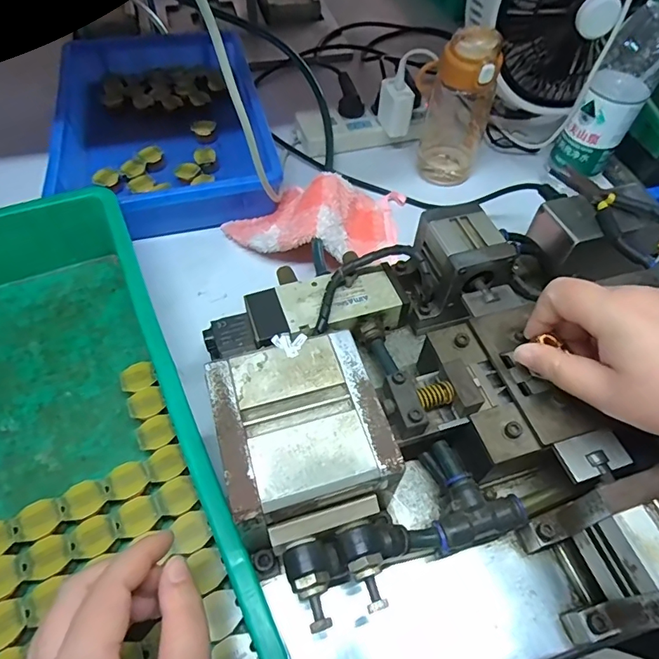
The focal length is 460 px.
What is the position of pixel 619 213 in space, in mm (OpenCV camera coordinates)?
(254, -102, 403)

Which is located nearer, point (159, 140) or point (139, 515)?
point (139, 515)

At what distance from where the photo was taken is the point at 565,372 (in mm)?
269

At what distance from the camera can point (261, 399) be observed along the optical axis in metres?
0.258

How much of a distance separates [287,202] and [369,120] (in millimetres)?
182

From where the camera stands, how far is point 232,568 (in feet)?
0.855

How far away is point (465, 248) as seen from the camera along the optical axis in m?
0.352

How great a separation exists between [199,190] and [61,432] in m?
0.265

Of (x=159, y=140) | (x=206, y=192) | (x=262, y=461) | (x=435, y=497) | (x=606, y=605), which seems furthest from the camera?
(x=159, y=140)

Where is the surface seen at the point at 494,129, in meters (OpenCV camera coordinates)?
(0.222, -0.269, 0.619)

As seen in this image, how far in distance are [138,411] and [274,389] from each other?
0.560 ft

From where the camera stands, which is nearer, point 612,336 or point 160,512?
point 612,336

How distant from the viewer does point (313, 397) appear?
26.2 centimetres

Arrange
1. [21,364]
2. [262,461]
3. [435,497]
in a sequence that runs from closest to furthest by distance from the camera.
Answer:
[262,461] < [435,497] < [21,364]

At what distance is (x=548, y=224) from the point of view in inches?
16.40

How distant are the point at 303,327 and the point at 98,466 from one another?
19.7 centimetres

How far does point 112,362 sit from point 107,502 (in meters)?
0.131

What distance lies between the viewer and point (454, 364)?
1.002ft

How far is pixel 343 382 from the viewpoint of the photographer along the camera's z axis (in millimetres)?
267

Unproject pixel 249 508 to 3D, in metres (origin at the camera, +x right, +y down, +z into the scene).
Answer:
(-0.039, 0.087, 0.225)

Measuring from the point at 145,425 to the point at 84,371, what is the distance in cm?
9.5

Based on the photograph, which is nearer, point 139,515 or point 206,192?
point 139,515

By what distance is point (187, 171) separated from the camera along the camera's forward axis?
55.3 cm
